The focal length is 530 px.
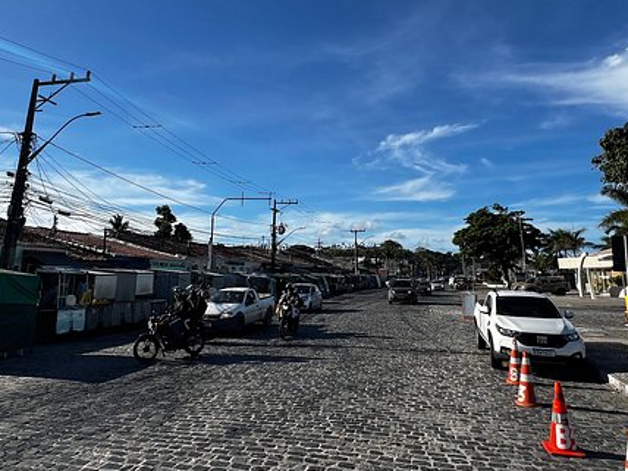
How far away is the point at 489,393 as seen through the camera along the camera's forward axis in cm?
991

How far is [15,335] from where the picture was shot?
47.7ft

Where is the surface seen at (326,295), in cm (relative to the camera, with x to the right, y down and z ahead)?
(118, 575, 5333)

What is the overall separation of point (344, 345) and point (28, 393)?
921 centimetres

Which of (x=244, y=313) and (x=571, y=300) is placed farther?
(x=571, y=300)

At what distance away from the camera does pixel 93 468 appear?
19.3ft

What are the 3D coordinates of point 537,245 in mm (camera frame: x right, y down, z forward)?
(28712, 1128, 69670)

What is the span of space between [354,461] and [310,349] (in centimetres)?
963

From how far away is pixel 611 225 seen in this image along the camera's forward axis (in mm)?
48358

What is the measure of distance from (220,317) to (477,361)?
9446 mm

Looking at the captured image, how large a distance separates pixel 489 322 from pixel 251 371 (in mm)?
5868

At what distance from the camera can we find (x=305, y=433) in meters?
7.37

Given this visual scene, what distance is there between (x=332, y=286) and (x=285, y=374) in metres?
49.6

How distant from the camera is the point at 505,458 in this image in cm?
641

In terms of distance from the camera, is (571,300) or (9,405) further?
(571,300)

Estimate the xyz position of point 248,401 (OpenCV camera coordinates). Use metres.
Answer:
(-1.11, 2.76, 9.30)

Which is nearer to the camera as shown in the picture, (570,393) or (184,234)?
(570,393)

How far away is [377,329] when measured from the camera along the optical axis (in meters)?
21.6

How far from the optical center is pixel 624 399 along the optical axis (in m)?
9.79

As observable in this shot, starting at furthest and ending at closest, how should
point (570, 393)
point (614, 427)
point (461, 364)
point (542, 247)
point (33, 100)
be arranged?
point (542, 247)
point (33, 100)
point (461, 364)
point (570, 393)
point (614, 427)

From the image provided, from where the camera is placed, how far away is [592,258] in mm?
53348

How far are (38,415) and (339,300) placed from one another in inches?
1656

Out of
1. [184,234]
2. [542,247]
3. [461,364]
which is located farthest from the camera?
[542,247]
